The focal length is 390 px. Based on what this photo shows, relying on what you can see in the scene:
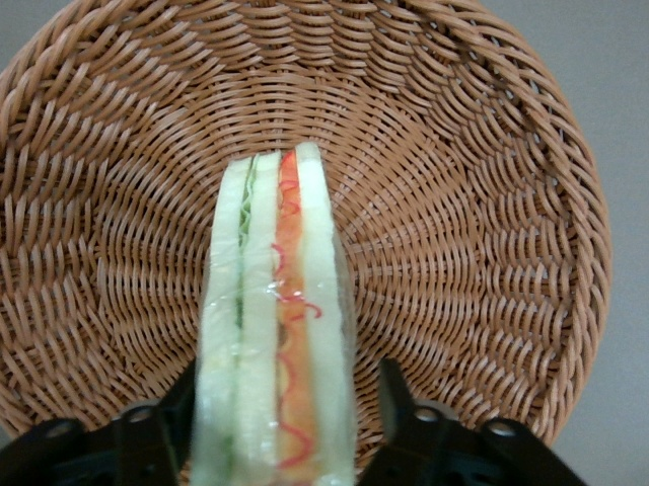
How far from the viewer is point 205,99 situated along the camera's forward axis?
20.3 cm

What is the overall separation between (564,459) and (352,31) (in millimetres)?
282

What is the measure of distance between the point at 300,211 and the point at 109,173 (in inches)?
4.62

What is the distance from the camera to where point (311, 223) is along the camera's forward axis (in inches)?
6.19

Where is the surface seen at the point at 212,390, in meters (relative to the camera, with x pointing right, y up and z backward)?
(-0.036, -0.044, -0.122)

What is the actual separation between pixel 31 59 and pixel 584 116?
0.891 ft

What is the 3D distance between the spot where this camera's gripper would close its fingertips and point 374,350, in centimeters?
7.1

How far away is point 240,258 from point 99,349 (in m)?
0.13

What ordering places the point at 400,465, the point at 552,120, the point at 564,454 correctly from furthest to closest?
1. the point at 564,454
2. the point at 552,120
3. the point at 400,465

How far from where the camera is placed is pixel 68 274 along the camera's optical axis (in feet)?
0.69

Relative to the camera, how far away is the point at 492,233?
0.690 ft

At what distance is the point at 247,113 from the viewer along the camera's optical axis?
8.12 inches

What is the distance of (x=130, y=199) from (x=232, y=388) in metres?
0.14

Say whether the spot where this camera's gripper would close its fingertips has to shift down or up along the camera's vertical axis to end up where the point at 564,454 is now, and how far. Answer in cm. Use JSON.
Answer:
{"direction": "down", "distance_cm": 7.9}

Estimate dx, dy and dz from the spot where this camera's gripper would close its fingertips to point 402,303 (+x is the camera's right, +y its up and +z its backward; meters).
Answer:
(0.053, 0.022, -0.054)

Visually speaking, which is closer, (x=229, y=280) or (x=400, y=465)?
(x=400, y=465)

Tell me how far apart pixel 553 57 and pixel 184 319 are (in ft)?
0.82

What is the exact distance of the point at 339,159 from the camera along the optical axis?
0.677 feet

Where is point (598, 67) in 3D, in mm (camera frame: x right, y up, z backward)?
(149, 100, -215)

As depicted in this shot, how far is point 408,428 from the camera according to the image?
0.11 meters

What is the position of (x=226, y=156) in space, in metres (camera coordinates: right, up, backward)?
(-0.054, 0.049, -0.209)

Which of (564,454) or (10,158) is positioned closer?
(10,158)

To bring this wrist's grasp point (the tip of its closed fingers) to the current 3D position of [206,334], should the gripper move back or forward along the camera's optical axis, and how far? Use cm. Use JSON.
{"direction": "back", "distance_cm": 2.8}

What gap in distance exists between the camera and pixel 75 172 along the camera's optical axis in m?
0.20

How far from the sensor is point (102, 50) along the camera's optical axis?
16.9 centimetres

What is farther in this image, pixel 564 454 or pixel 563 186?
pixel 564 454

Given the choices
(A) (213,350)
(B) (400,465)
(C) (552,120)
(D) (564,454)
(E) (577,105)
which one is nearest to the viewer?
(B) (400,465)
